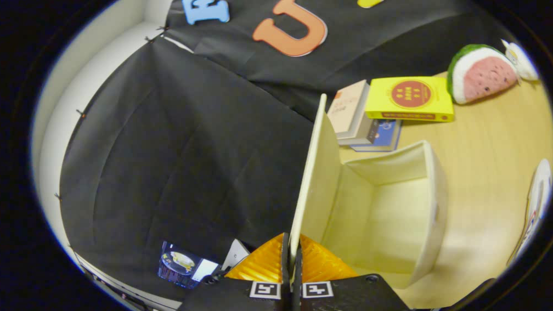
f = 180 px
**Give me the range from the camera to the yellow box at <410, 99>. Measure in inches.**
14.4 in

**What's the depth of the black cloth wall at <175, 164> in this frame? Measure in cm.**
75.9 cm

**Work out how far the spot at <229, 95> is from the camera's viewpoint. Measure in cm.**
85.9 cm

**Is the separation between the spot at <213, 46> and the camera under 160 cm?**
Yes

